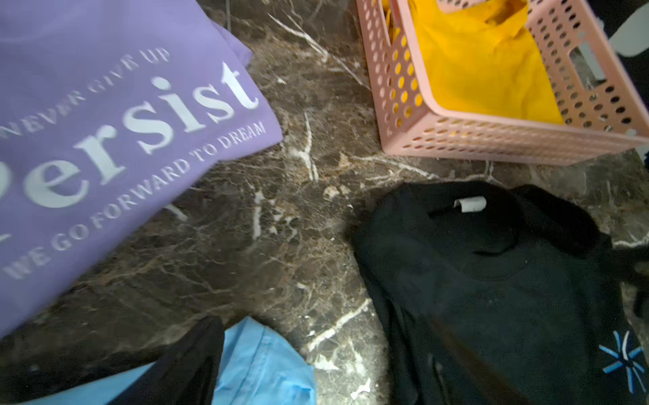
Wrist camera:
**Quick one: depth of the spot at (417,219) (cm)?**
21.1

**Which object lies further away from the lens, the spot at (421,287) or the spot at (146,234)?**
spot at (421,287)

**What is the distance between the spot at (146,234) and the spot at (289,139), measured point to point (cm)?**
13.6

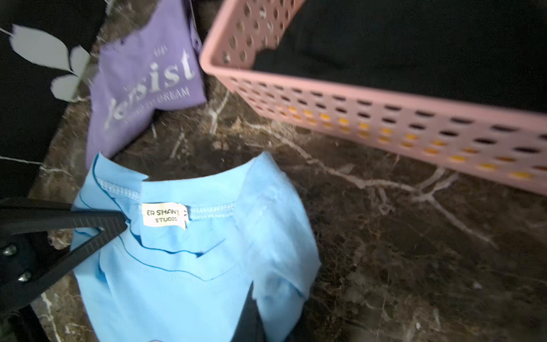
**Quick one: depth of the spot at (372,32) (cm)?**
15.8

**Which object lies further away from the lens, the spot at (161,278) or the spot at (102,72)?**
spot at (102,72)

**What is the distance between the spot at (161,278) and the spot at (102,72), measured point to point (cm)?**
42.2

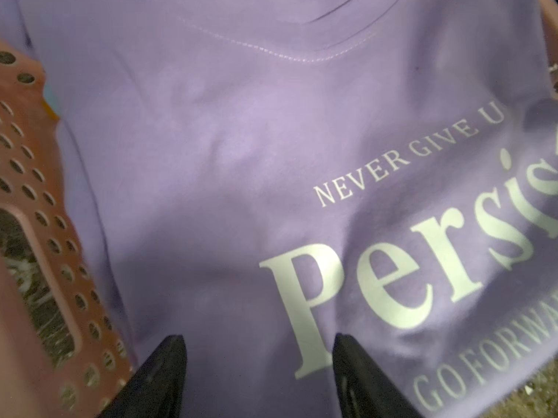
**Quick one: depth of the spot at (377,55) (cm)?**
14.3

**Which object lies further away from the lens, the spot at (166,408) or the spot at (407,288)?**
spot at (407,288)

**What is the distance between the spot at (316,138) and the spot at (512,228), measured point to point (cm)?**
9.7

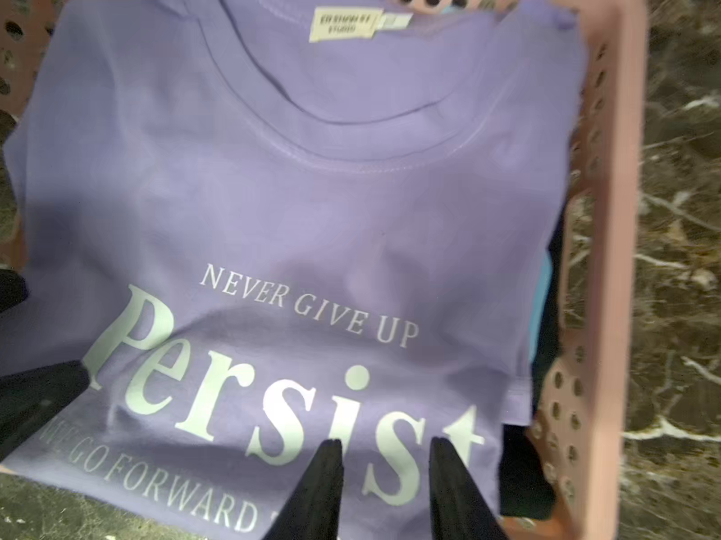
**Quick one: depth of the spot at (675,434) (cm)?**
18.9

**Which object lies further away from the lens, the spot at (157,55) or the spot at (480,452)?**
spot at (157,55)

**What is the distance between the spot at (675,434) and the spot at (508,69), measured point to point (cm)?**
24.7

